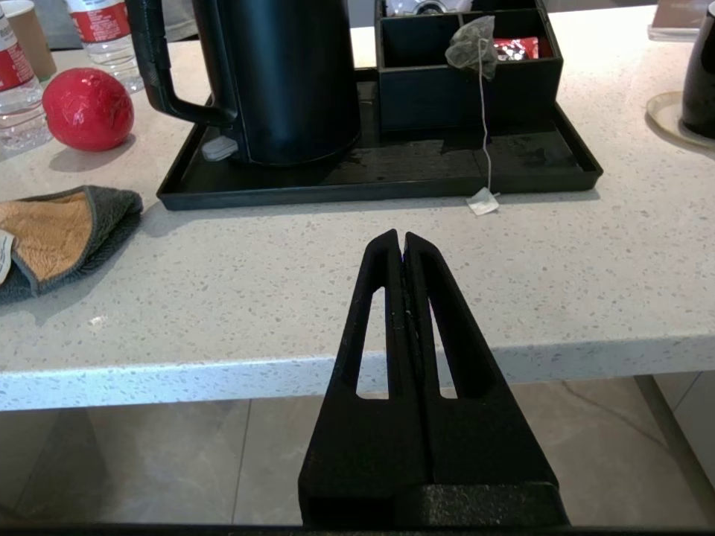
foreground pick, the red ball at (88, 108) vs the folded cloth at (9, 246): the folded cloth
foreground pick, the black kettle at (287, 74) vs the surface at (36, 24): the black kettle at (287, 74)
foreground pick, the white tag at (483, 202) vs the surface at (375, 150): the white tag at (483, 202)
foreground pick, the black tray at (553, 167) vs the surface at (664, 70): the black tray at (553, 167)
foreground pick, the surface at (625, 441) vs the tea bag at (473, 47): the tea bag at (473, 47)
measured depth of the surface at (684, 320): 29 centimetres
